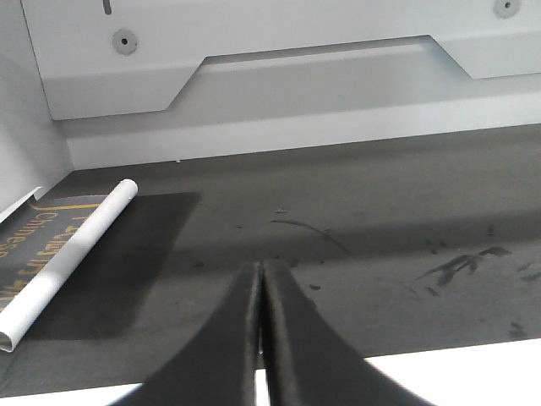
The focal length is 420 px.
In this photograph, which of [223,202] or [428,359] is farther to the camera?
[223,202]

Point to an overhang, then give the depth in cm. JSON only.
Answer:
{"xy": [297, 76], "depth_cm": 96.4}

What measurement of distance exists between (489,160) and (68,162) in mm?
925

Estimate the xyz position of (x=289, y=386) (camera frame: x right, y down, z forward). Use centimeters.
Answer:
(0.4, 3.0, 6.2)

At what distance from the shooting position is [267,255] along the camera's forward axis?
0.553m

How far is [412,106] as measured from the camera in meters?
1.006

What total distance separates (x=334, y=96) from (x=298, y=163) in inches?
7.82

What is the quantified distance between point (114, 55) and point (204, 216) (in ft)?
1.492

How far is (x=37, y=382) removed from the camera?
1.228 ft

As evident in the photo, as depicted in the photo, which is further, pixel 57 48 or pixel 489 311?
pixel 57 48

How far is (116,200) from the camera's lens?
70.3 centimetres

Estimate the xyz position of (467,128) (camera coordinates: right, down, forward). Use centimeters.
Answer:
(51.0, -13.8, 103.5)

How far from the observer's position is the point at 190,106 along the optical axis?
0.978 m

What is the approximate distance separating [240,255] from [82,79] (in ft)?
1.997

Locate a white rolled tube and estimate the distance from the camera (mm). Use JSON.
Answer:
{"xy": [68, 258], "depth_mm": 529}

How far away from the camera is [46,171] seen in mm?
894

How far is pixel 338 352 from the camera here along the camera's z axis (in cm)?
7.3

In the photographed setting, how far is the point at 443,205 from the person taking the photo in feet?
2.131
